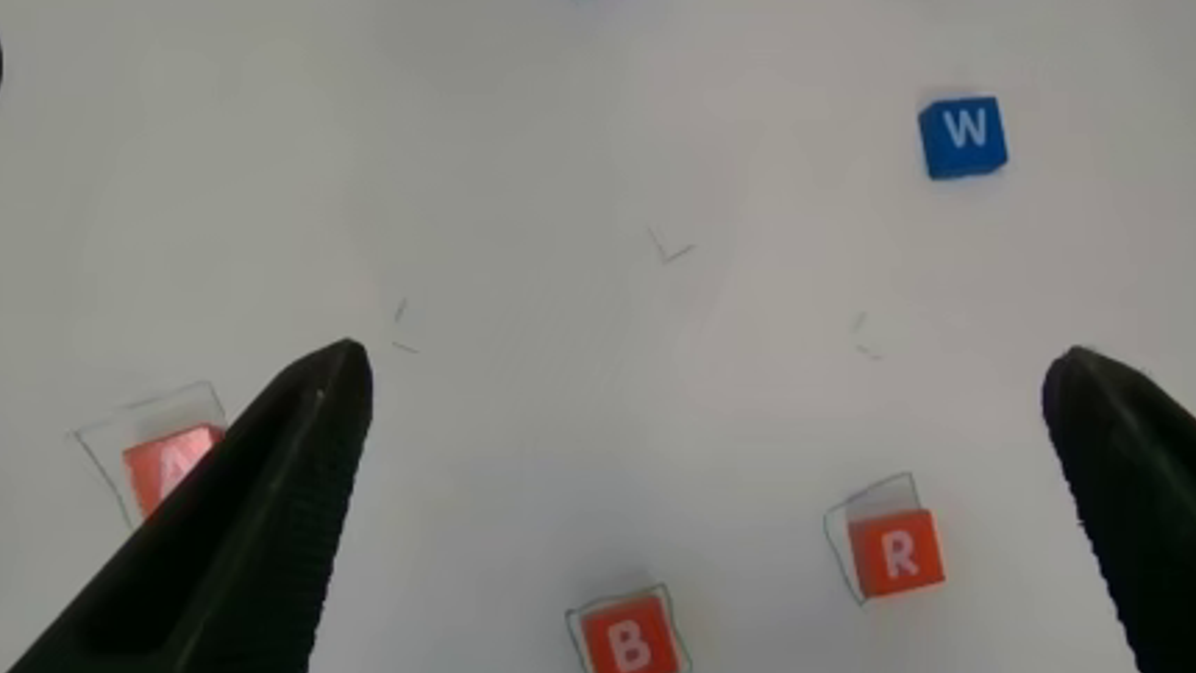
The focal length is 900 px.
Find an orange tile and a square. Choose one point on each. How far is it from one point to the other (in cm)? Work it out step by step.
Orange tile: pixel (627, 629), depth ≈ 32.8 cm
Square: pixel (899, 563), depth ≈ 34.9 cm
Difference in the image plane ≈ 10.8 cm
Depth difference = 34.9 − 32.8 = 2.1 cm
Total distance = √(difference in the image plane² + depth difference²) = √(10.8² + 2.1²) = 11.0 cm
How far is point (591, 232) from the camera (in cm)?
35.8
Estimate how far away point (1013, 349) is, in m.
0.384
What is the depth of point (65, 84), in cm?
33.0
